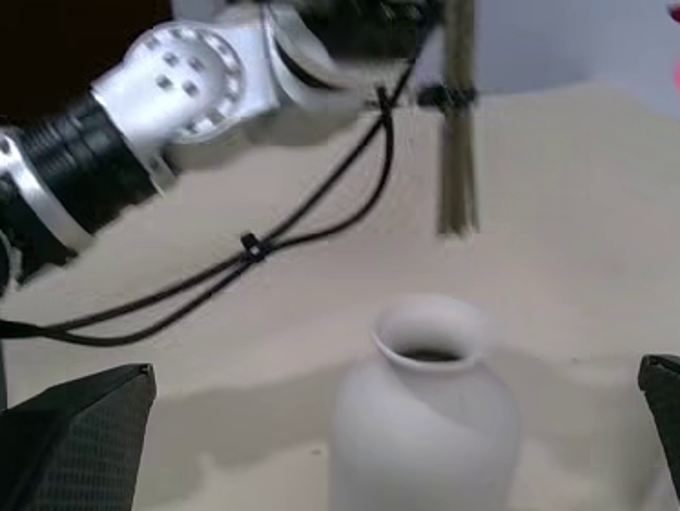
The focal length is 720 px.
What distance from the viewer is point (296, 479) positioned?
376 mm

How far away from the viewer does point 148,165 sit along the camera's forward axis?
1.053 ft

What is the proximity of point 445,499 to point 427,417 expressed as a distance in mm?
32

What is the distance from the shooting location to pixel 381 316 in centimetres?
26.9

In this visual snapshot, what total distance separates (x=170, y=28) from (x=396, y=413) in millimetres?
193

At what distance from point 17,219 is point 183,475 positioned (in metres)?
0.159

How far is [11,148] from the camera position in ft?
1.014

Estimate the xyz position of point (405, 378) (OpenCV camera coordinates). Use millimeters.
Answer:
(23, 44, 254)

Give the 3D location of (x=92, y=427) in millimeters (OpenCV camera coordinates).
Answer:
(-27, 19, 76)

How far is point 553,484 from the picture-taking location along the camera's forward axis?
1.219 feet

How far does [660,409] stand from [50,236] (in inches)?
10.90

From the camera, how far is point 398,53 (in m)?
0.301

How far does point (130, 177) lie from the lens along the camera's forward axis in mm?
320

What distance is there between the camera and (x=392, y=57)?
0.302 meters

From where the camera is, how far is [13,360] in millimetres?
453

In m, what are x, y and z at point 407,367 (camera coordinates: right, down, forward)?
(0.023, 0.039, 0.246)

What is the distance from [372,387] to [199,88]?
0.149 m
